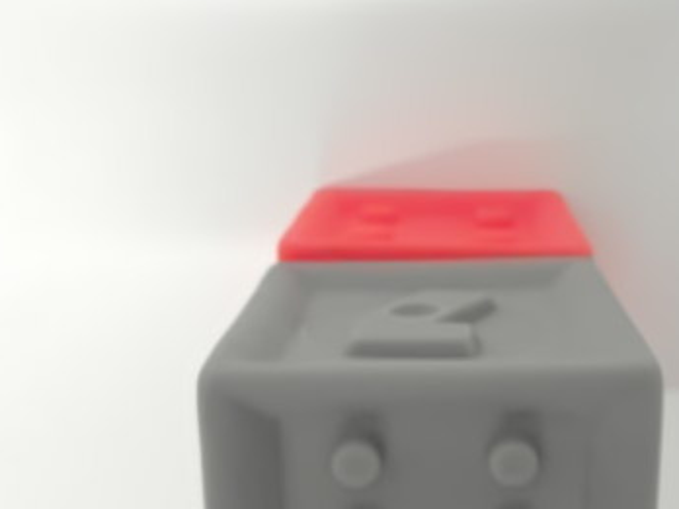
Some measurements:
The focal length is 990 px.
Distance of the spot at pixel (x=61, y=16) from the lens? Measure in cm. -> About 21.8 cm
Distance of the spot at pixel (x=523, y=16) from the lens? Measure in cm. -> About 20.8 cm
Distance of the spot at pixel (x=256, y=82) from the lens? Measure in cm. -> About 21.6 cm
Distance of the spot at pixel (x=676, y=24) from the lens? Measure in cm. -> About 20.5 cm
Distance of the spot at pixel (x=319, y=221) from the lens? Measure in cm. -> About 18.8 cm
